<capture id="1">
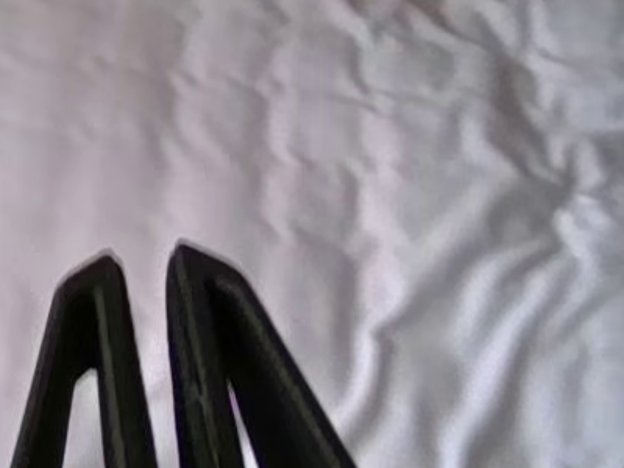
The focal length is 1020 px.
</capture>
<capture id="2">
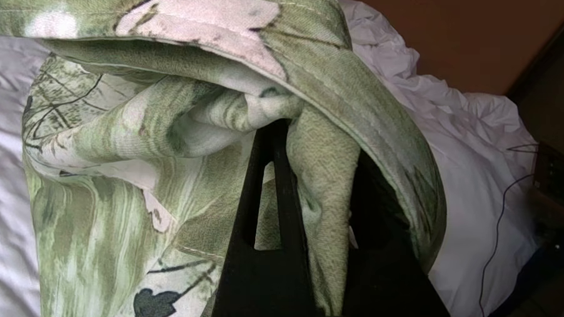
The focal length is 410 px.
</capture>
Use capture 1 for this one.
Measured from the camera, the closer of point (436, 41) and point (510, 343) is point (510, 343).
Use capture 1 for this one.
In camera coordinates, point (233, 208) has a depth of 66.8cm.
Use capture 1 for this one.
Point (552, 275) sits 66.5cm from the camera.
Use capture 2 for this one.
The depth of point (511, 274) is 109.2cm.
